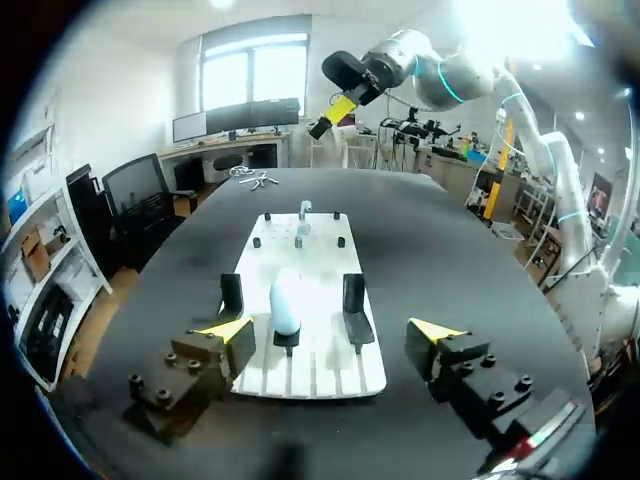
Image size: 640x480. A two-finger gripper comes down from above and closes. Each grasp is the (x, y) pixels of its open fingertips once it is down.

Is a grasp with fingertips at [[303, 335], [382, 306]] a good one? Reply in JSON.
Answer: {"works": false, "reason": "blocked"}

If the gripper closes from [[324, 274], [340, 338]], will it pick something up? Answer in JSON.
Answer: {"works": false, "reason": "slips"}

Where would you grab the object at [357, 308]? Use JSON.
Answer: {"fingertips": [[331, 321], [376, 318]]}

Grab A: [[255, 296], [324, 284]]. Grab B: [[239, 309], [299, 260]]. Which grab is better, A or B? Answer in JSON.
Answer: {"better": "A", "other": "misses"}

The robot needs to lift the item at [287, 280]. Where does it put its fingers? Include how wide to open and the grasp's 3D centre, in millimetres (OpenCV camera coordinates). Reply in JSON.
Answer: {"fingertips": [[261, 309], [314, 315]], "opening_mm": 45, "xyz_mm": [-34, 56, 164]}

